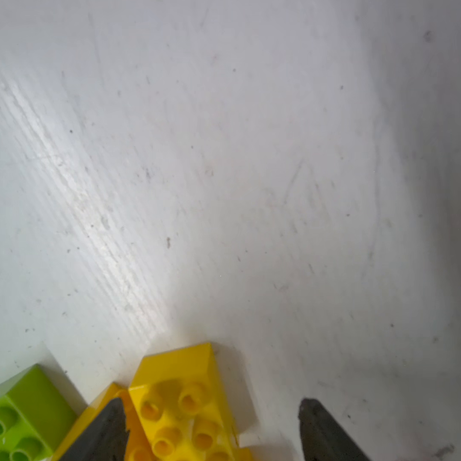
- If the small green brick at (x=14, y=427) were nudged slightly to the right from the camera's view, would the small green brick at (x=14, y=427) and the square yellow lego at (x=176, y=389) end up further apart or closer together?
Options: further apart | closer together
- closer together
- Measured horizontally, which is nearer the left border of the photo: the small green brick at (x=14, y=427) or the square yellow lego at (x=176, y=389)?
Options: the small green brick | the square yellow lego
- the small green brick
